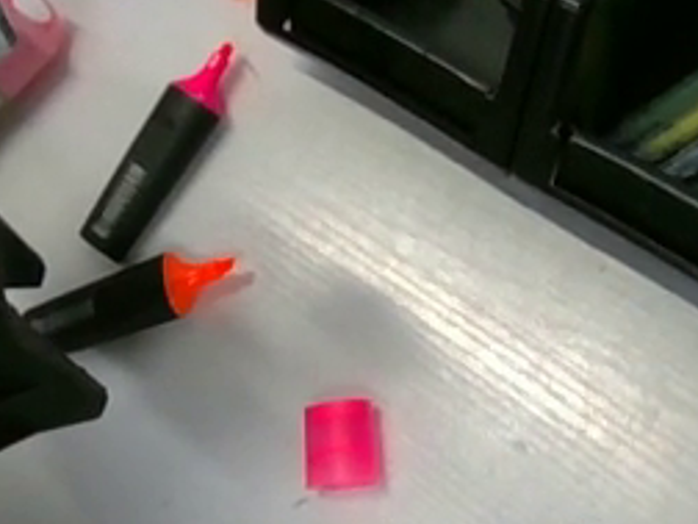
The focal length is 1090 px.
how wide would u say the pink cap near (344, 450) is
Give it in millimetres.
It measures about 27 millimetres.
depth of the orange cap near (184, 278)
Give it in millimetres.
About 426 millimetres from the camera.
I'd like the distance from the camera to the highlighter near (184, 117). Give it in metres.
It's about 0.435 metres away.
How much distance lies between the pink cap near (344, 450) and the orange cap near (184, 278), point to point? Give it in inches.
It's about 3.8 inches.
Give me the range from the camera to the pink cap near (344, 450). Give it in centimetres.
About 38.9 centimetres.
